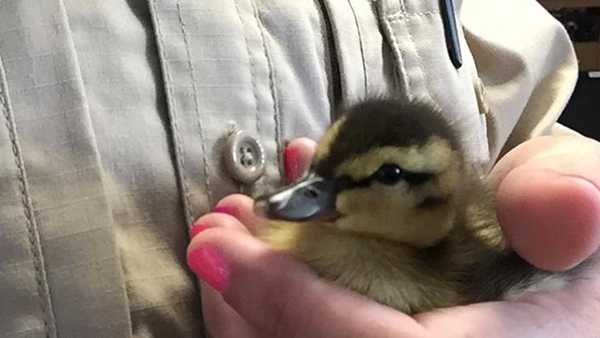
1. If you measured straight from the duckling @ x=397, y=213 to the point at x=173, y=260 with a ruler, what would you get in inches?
2.0
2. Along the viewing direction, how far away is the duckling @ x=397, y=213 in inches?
14.3
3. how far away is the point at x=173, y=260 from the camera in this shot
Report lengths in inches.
14.7
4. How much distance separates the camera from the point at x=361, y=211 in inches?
14.3
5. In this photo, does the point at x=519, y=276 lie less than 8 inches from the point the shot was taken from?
no
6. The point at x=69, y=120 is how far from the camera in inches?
14.2
